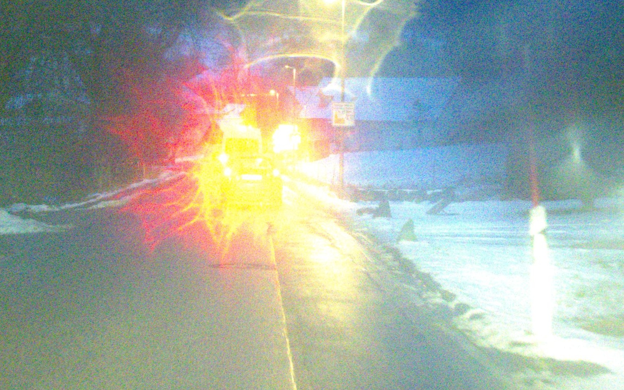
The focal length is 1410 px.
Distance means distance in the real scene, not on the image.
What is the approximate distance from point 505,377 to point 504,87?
2319 mm

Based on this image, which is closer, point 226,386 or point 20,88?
point 226,386

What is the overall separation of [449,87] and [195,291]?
533cm

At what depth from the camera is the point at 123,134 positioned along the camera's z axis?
2693 inches

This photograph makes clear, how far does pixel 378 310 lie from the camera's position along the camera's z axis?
47.1 ft

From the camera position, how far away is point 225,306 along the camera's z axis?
1429cm

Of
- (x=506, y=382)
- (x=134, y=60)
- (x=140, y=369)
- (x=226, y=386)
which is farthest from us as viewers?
(x=134, y=60)

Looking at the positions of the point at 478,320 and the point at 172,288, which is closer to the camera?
the point at 478,320

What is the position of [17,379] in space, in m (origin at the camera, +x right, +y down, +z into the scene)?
(-2.08, 1.29, 9.91)

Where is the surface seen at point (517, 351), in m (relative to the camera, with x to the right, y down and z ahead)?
(1.63, 1.23, 11.21)

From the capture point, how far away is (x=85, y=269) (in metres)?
19.0

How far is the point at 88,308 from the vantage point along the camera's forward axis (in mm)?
14548

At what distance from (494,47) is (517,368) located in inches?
101

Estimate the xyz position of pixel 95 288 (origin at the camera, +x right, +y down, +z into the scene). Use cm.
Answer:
(-250, 107, 1626)

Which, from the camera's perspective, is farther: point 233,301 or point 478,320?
point 233,301

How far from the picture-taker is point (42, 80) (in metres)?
29.4

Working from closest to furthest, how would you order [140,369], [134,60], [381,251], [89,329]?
[140,369] → [89,329] → [381,251] → [134,60]

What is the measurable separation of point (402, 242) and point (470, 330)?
1082 cm

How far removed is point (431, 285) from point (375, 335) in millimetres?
4500

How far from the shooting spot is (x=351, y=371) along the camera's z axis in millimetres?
10232

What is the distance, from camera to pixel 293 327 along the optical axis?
1266 centimetres

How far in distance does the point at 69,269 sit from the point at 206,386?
9.93 metres

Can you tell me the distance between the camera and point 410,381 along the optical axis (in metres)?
9.83
